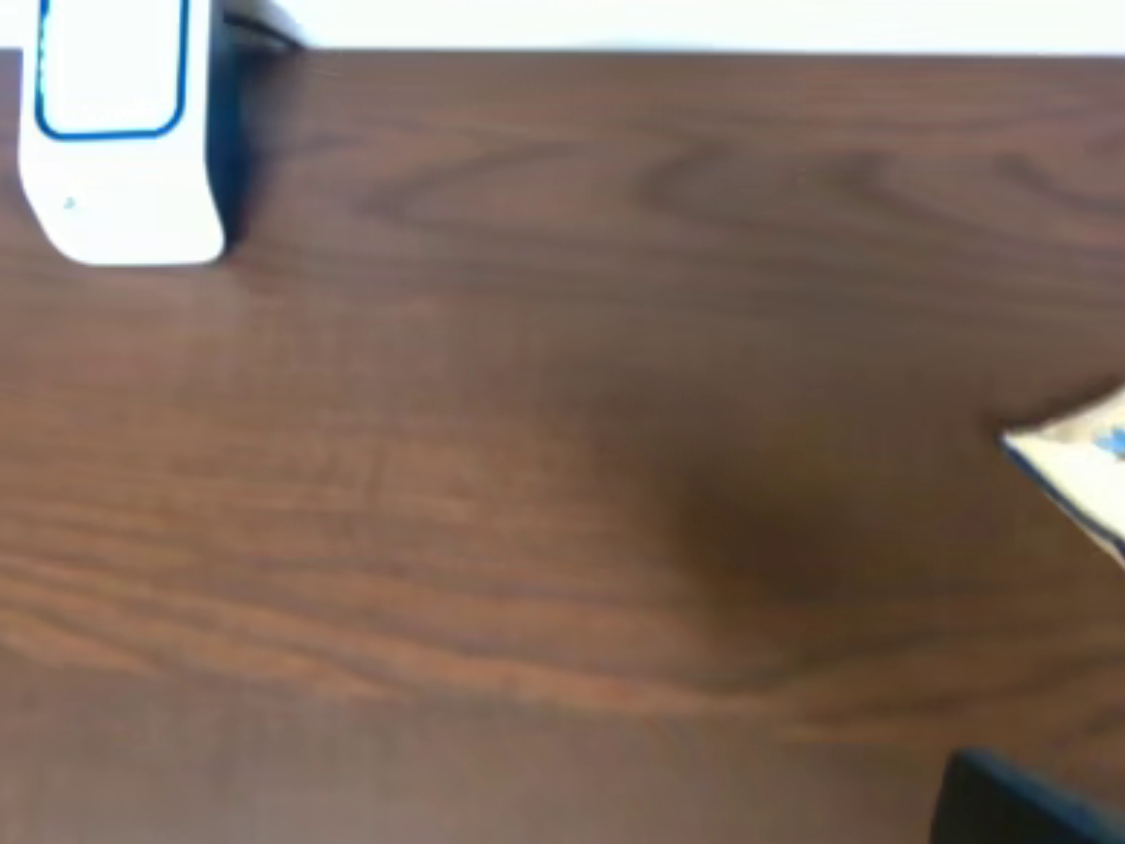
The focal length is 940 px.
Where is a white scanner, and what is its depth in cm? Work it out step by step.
Location: (117, 56)
Edges: (21, 131), (204, 131)
Apparent span = 204 - 21 = 183 px
Actual span ~ 8.5 cm
Depth = focal length * actual span / apparent span = 940 * 8.5 / 183 = 43.7 cm
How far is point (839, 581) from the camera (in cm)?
37.8
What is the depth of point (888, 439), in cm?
39.9
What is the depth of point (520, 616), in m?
0.386
